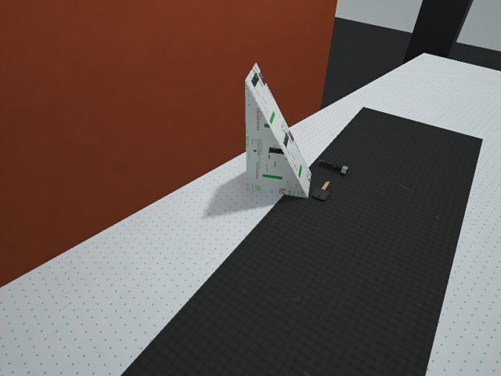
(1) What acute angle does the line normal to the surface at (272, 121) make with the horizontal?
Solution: roughly 29 deg
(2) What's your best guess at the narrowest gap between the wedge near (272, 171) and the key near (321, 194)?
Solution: roughly 0.005 m
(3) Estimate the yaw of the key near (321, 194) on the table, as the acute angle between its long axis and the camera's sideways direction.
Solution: roughly 58 deg
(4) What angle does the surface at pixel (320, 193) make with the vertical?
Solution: roughly 89 deg
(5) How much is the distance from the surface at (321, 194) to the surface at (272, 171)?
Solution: roughly 0.085 m
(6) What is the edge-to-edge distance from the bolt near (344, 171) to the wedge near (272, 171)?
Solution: roughly 0.027 m
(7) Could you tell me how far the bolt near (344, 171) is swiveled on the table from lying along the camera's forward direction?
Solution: roughly 56 deg
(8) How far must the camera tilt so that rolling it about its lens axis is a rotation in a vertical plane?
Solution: roughly 41 deg
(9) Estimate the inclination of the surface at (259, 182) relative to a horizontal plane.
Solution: roughly 90 deg
